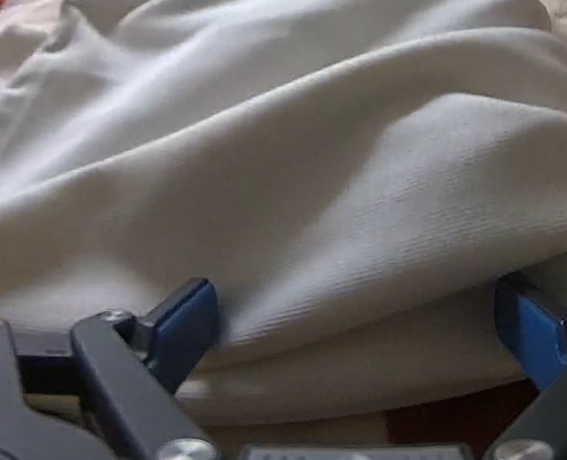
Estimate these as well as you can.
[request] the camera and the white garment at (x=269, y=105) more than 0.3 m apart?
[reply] no
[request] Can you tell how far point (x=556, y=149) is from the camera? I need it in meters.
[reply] 0.145 m
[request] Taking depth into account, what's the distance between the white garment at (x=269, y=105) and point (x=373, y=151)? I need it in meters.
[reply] 0.032 m
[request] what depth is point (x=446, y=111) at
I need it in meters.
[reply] 0.154 m
